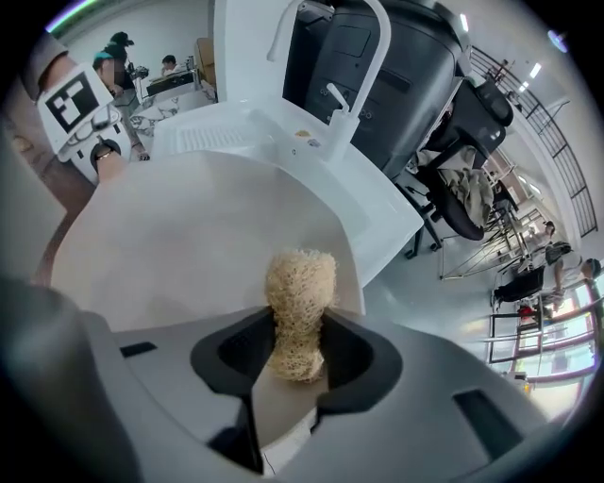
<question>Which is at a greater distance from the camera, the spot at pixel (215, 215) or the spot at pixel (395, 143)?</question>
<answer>The spot at pixel (395, 143)</answer>
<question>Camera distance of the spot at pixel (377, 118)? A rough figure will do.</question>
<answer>396 mm</answer>
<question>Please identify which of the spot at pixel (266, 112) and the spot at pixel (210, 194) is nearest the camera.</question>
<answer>The spot at pixel (210, 194)</answer>
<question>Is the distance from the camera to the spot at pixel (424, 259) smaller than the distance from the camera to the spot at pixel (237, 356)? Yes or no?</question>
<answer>No</answer>
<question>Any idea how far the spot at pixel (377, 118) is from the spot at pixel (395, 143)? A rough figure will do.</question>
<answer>121 mm</answer>
